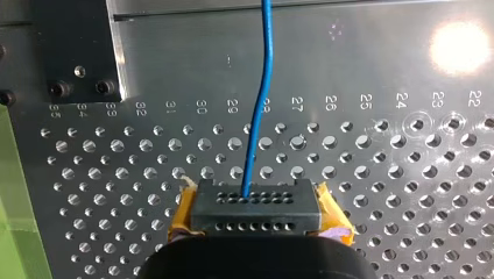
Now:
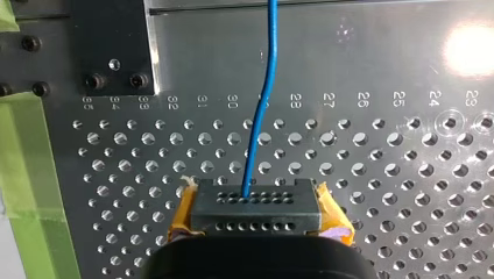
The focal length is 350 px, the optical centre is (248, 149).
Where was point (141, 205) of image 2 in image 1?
[113, 213]
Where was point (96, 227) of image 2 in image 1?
[68, 236]
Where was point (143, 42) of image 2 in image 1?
[108, 48]
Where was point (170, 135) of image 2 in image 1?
[140, 142]
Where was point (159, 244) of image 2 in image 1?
[133, 252]
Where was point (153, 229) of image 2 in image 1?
[126, 237]
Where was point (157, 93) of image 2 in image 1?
[125, 99]
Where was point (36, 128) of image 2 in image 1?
[3, 137]
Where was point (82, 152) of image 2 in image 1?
[51, 161]
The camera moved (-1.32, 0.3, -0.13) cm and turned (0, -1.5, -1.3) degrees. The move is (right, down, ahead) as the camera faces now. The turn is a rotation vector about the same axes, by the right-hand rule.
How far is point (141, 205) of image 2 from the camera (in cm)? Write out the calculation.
In image 1: (113, 213)
Lens distortion: small
With the camera's turn undone = (113, 213) rotated by (0, 1.5, 1.3) degrees = (122, 209)
Disparity in x = 122 - 141 = -19 px
Pixels from centre = 122 - 248 = -126 px
Depth = (focal length * move right - pixels from centre * move ahead) / disparity = (350 * (-1.32) - (-126) * (-0.13)) / (-19) = (-462 - 16.38) / (-19) = -478.38 / (-19) = 25.2 cm
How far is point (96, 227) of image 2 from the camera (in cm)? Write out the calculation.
In image 1: (68, 236)
Lens distortion: small
With the camera's turn undone = (68, 236) rotated by (0, 1.5, 1.3) degrees = (78, 231)
Disparity in x = 78 - 96 = -18 px
Pixels from centre = 78 - 248 = -170 px
Depth = (focal length * move right - pixels from centre * move ahead) / disparity = (350 * (-1.32) - (-170) * (-0.13)) / (-18) = (-462 - 22.1) / (-18) = -484.1 / (-18) = 26.9 cm
